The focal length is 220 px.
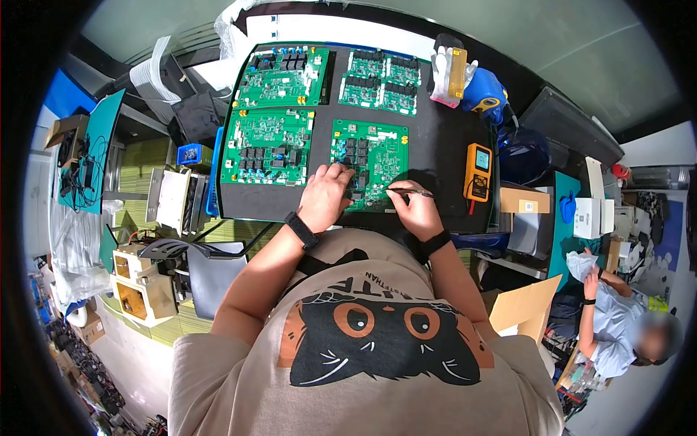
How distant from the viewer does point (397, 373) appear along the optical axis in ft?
0.520

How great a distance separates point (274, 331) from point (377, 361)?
10.2 cm

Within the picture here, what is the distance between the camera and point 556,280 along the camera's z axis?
0.586 m

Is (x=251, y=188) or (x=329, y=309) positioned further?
(x=251, y=188)

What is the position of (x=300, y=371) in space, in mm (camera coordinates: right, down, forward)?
(-53, 124, 148)

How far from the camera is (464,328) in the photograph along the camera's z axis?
0.654ft

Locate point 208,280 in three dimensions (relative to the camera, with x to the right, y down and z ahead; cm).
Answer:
(-70.1, 26.6, 79.5)

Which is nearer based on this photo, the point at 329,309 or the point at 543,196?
the point at 329,309

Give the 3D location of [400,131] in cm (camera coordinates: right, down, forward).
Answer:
(8.4, -20.7, 48.1)

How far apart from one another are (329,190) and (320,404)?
311 millimetres

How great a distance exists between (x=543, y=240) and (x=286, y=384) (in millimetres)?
1336

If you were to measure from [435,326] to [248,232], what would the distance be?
1.242 metres

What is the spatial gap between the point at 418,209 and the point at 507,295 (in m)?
0.450

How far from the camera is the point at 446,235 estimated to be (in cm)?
40.0

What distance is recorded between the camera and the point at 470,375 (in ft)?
0.505

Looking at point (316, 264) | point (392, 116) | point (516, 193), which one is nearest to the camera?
point (316, 264)

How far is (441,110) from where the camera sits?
19.75 inches

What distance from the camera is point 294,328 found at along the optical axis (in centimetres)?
18.4

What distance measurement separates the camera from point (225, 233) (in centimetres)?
120.1

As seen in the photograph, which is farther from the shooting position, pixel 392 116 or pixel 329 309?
pixel 392 116

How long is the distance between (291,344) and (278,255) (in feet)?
0.605

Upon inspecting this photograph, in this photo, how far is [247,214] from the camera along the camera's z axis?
0.441 metres

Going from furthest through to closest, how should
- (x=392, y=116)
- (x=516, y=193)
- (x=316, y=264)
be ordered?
(x=516, y=193) > (x=392, y=116) > (x=316, y=264)
